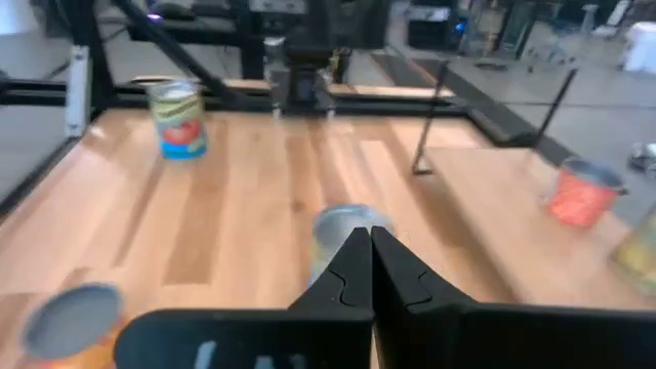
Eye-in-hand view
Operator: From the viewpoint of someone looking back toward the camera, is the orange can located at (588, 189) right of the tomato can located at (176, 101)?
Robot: No.
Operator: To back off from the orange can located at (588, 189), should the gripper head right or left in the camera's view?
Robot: Left.
